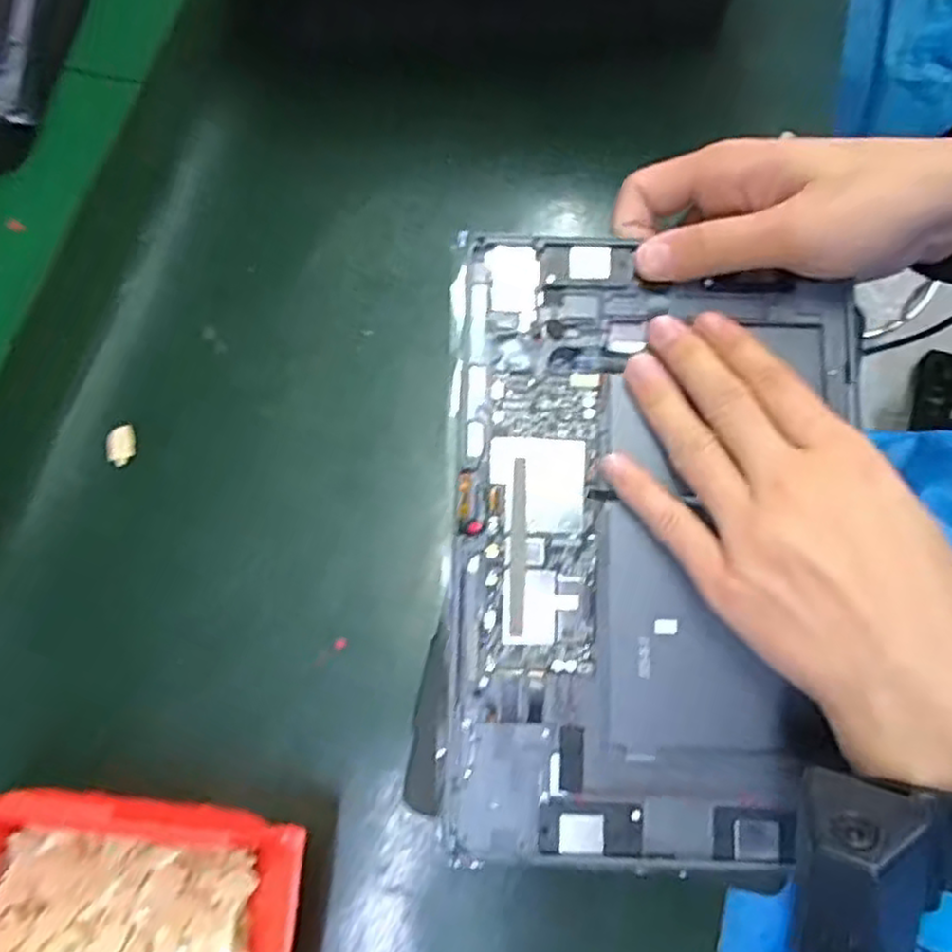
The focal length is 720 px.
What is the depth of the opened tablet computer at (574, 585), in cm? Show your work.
Endpoints: (630, 243), (594, 867)
Actual size ≈ 25.9 cm
Apparent size = √((630 - 594)² + (867 - 243)²) = 625 px
Depth = focal length · actual size / apparent size = 720 · 25.9 / 625 = 29.8 cm
